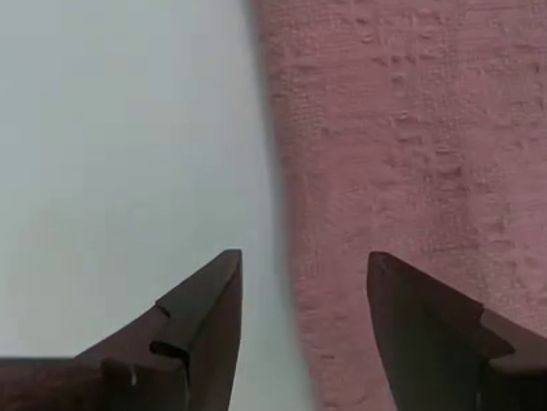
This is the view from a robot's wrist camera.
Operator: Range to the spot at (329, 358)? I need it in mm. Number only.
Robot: 163
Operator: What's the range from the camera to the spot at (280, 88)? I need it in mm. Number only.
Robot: 159
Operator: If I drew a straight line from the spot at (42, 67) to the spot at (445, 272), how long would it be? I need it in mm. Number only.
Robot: 166
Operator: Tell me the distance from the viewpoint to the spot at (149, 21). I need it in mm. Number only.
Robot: 160
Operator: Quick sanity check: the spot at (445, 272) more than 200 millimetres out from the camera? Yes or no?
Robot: no
